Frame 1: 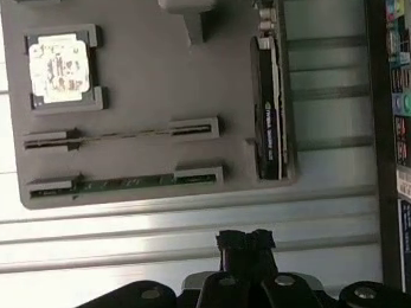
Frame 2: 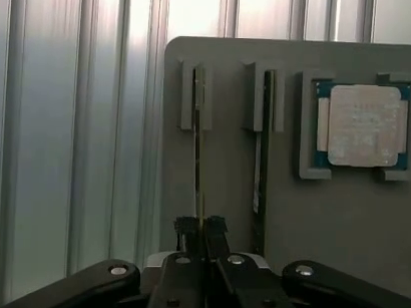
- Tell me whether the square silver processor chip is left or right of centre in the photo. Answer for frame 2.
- Right.
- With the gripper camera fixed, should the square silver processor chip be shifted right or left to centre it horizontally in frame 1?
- Right.
